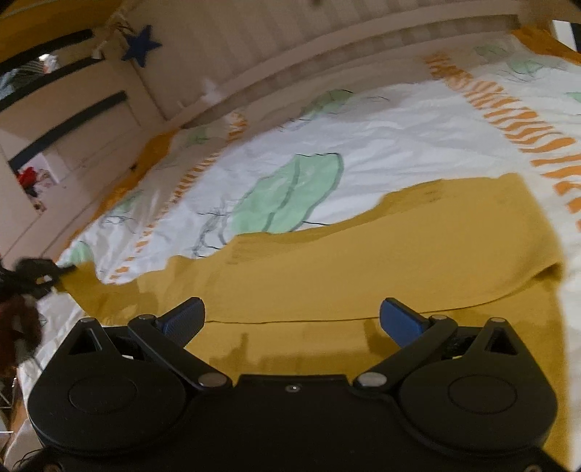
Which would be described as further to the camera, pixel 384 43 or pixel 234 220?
pixel 384 43

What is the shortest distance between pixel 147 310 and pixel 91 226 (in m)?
0.570

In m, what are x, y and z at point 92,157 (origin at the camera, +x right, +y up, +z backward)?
(-0.870, 0.354, -0.890)

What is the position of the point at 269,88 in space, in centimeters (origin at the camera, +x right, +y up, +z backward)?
(-10.9, 64.9, -103.7)

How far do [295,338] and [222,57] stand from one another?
1224 millimetres

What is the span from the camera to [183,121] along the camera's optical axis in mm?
1190

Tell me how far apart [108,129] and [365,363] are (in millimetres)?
1341

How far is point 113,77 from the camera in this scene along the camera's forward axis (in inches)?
36.98

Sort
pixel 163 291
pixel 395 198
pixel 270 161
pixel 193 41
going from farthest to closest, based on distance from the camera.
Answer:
pixel 193 41
pixel 270 161
pixel 163 291
pixel 395 198

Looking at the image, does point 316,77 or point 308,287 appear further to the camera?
point 316,77

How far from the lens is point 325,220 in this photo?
1.058ft

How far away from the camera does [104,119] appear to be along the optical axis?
93.6cm

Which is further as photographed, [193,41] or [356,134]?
[193,41]

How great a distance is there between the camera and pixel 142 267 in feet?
1.614

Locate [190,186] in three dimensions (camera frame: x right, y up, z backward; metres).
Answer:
(-0.307, 0.156, -0.747)

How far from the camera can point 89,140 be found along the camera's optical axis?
0.875m

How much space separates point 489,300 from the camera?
0.478 ft

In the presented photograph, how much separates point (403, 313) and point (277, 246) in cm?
23.2

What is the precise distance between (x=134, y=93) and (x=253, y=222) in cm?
122.3

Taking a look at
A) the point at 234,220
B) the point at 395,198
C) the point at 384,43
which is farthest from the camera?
the point at 384,43

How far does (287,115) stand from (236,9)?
578mm

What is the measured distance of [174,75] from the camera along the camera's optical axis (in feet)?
3.497

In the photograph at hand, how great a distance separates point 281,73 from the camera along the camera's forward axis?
0.983 metres
